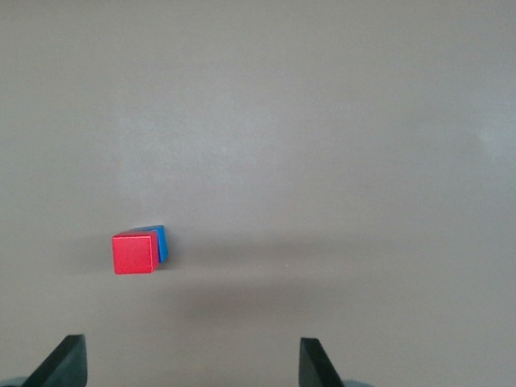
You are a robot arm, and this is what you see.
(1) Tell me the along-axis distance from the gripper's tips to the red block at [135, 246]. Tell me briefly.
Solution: Roughly 11.4 inches ahead of the tips.
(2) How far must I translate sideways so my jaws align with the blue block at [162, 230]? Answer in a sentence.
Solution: I'd say 2.8 inches to the left.
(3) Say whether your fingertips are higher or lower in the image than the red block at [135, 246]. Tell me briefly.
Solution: In the image, the fingertips appear lower than the red block at [135, 246].
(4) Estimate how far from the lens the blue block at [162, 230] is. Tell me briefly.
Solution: Maybe 21.3 inches.
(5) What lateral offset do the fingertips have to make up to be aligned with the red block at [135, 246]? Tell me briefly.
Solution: Probably 3.6 inches to the left.
